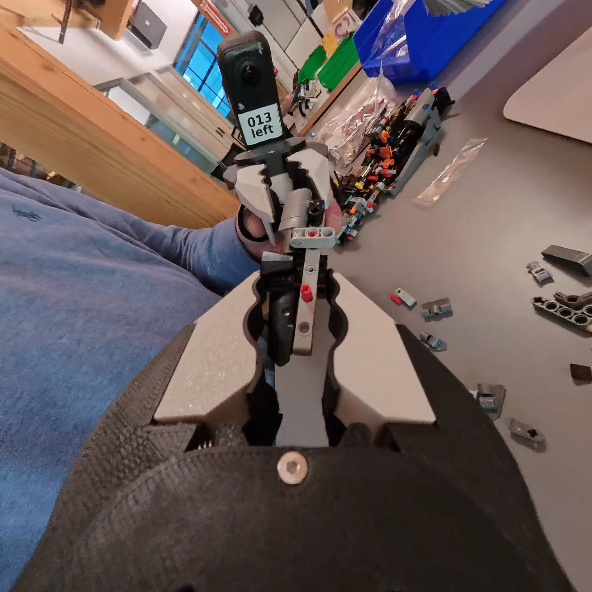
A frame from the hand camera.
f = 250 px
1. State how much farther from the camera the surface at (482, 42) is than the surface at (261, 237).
10 cm.
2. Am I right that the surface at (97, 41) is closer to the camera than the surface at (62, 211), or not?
No.
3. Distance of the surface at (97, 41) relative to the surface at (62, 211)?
506 cm.
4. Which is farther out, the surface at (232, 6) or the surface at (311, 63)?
The surface at (232, 6).
